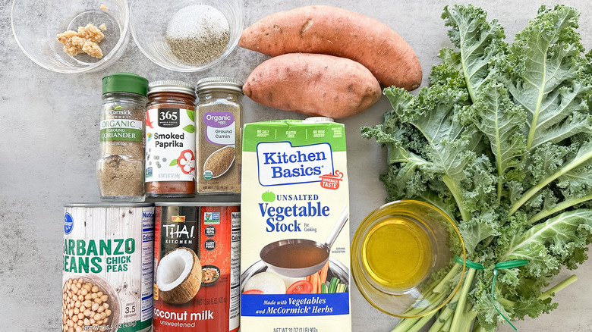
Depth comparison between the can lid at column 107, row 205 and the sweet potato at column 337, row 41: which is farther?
The sweet potato.
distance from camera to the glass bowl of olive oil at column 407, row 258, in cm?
37.3 centimeters.
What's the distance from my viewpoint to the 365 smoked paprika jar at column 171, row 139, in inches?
14.7 inches.
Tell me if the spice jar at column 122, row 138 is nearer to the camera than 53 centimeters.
Yes.
